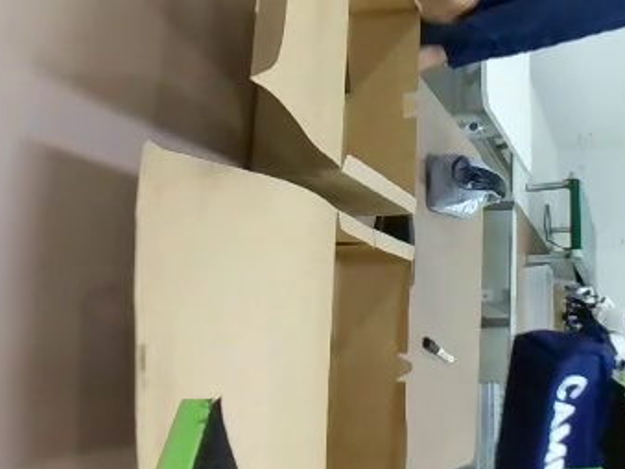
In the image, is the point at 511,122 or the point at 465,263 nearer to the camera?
the point at 465,263

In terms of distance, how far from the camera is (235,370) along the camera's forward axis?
1.262ft

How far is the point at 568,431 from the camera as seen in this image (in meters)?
0.53

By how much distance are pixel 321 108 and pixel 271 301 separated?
146 mm

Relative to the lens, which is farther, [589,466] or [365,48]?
[365,48]

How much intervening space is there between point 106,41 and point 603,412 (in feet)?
1.66

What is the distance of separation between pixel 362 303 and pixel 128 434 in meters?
0.32

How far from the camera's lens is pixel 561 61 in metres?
3.16

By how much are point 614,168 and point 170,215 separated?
3877 mm

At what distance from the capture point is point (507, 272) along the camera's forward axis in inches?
83.88

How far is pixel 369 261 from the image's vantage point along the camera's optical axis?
2.190 feet

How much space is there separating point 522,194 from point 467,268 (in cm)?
119.5

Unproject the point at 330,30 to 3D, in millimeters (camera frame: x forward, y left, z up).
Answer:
(492, -12, 154)

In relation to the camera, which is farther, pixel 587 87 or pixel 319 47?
pixel 587 87

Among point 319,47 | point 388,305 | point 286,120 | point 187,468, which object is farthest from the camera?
point 388,305

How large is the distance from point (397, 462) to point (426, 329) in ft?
1.13

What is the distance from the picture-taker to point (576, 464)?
0.54 meters

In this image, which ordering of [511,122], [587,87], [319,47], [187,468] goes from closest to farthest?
[187,468] → [319,47] → [511,122] → [587,87]

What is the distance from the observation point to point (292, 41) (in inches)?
15.40

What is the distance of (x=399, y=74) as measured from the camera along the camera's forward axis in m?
0.71

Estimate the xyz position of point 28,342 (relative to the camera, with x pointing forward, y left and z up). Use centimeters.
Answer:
(35.3, 16.1, -6.0)

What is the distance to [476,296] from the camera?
120.5 centimetres

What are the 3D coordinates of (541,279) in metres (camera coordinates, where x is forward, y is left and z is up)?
(2.282, -0.810, -0.163)
